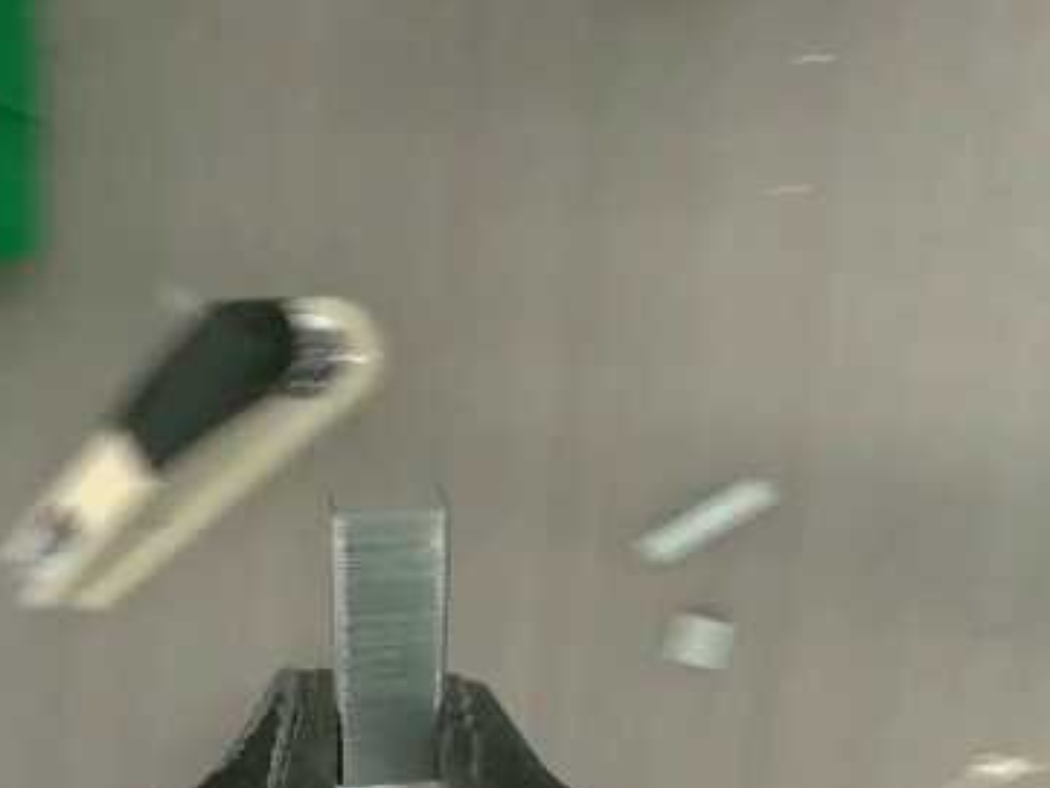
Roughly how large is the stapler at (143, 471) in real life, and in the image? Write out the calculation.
Actual size ≈ 14.7 cm
Opposite edges: (18, 576), (346, 302)
Size in pixels = sqrt((346 - 18)^2 + (576 - 302)^2) = 427 px
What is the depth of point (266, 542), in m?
0.394
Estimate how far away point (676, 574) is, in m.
0.336
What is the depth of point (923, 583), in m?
0.308
